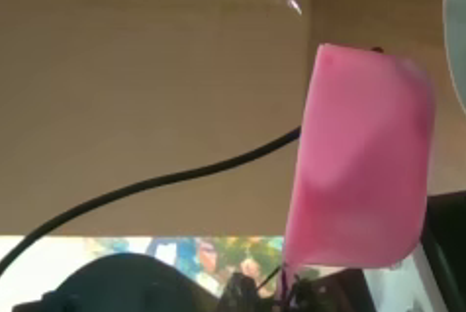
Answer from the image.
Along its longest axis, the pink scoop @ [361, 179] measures 3.6 centimetres.
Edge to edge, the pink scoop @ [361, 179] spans 2.1 centimetres.
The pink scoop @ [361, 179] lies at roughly 10.3 centimetres from the camera.
